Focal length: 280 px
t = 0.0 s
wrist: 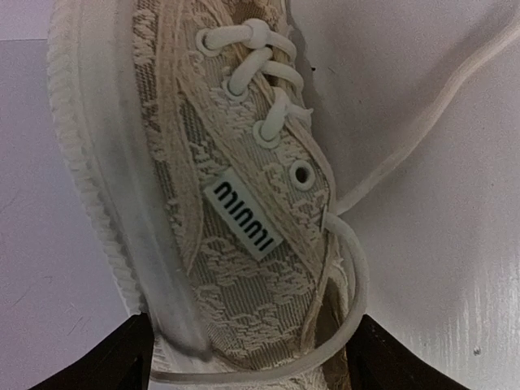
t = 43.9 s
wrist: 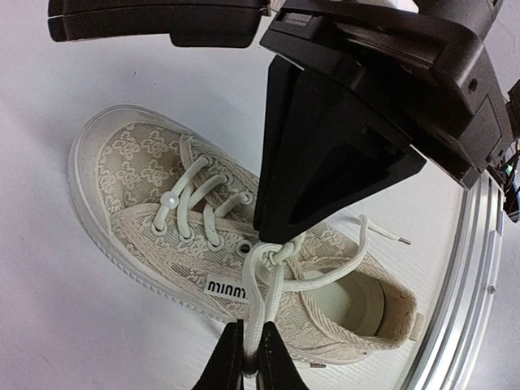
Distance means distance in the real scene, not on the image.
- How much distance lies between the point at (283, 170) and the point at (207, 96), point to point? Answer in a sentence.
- It's about 16.5 cm.
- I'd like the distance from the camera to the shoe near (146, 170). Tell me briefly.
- 16.1 cm or so.
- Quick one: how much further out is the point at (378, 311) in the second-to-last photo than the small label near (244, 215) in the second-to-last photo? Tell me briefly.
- Approximately 3.8 cm.
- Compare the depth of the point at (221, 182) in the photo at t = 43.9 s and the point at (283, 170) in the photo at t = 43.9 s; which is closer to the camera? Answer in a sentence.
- The nearer one is the point at (283, 170) in the photo at t = 43.9 s.
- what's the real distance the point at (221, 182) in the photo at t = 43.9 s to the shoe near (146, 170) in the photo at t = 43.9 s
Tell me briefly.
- Just about 5.0 cm.
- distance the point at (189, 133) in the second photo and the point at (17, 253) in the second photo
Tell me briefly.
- About 15.9 cm apart.
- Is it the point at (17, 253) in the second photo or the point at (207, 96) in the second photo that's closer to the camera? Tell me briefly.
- Going with the point at (17, 253) in the second photo.
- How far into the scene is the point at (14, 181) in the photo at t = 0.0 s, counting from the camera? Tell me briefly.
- 25.9 cm, roughly.
